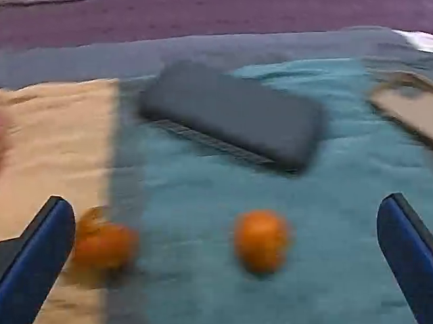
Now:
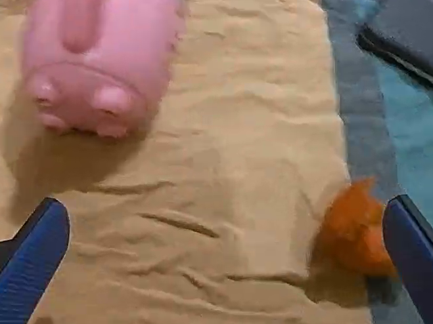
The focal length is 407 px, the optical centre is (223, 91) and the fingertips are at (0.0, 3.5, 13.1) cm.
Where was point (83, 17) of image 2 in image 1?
out of view
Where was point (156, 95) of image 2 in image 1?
out of view
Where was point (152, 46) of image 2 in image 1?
out of view
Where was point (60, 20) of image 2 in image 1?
out of view
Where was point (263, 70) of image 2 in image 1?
[58, 145]
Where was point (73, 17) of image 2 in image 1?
out of view
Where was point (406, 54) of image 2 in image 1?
[170, 115]
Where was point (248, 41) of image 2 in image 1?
[53, 126]
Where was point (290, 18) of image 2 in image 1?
[85, 103]
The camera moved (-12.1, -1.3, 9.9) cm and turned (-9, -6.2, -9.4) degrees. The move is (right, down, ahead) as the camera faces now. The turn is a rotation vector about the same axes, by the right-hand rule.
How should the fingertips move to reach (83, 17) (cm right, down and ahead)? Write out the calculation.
In image 1: out of view, so can't triangulate
Depth ≈ 14.4 cm
Right of the camera ≈ -5.2 cm
Down from the camera ≈ -2.8 cm
From the fingertips = (right, down, depth) − fingertips = (-5.2, -2.8, 14.4) − (0.0, 3.5, 13.1) = (-5.2, -6.3, 1.3) cm
Between the fingers? no
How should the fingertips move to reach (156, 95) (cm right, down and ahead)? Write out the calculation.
In image 1: out of view, so can't triangulate
Depth ≈ 18.2 cm
Right of the camera = (x − centre x) × depth / focal length = (156 − 223) × 18.2 / 407 = -3.0 cm
Down from the camera = (y − centre y) × depth / focal length = (95 − 91) × 18.2 / 407 = 0.2 cm
From the fingertips = (right, down, depth) − fingertips = (-3.0, 0.2, 18.2) − (0.0, 3.5, 13.1) = (-3.0, -3.3, 5.1) cm
Between the fingers? no
